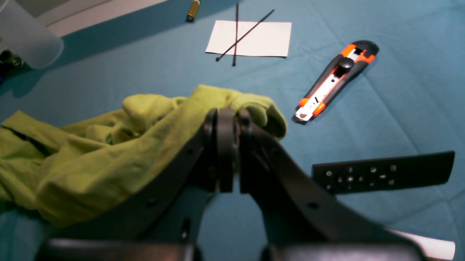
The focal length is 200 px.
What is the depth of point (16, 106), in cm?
34.8
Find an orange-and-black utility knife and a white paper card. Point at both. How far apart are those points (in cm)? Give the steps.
Orange-and-black utility knife: pixel (351, 62), depth: about 28.1 cm
White paper card: pixel (265, 42), depth: about 34.1 cm
Gap in the image plane: about 12.3 cm
Depth gap = 34.1 - 28.1 = 6.0 cm
Distance = sqrt(gap in the image plane^2 + depth gap^2) = sqrt(12.3^2 + 6.0^2) = 13.7 cm
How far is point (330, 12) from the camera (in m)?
0.354
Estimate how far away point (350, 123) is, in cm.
26.8
